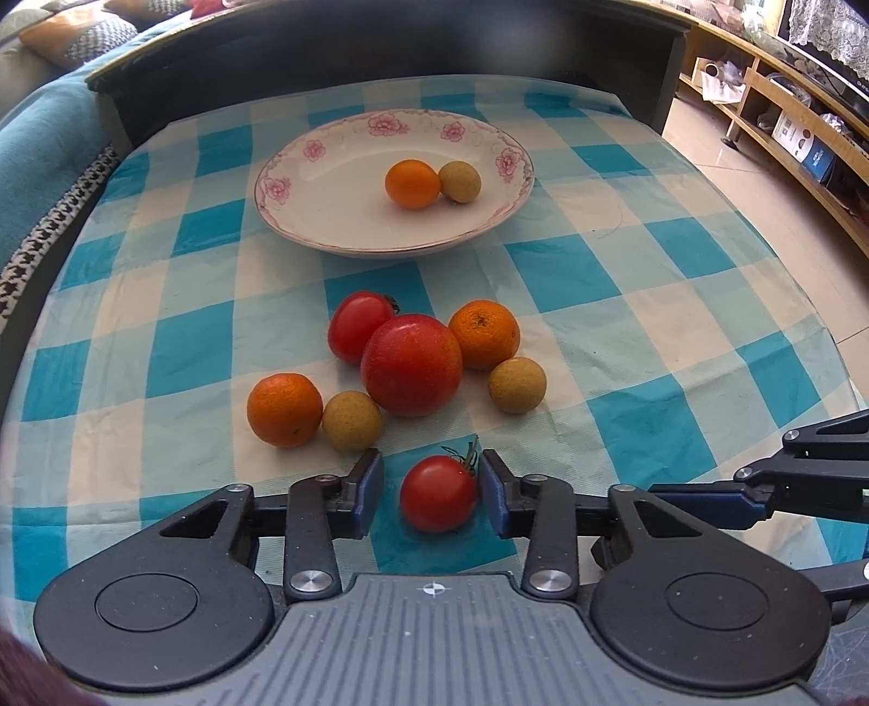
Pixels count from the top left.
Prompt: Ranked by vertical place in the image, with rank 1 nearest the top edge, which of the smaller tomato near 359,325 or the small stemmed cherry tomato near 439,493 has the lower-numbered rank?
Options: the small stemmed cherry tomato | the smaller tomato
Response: the smaller tomato

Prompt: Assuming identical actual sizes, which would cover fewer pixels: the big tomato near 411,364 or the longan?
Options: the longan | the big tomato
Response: the longan

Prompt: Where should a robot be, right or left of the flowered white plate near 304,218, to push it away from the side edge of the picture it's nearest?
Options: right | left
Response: left

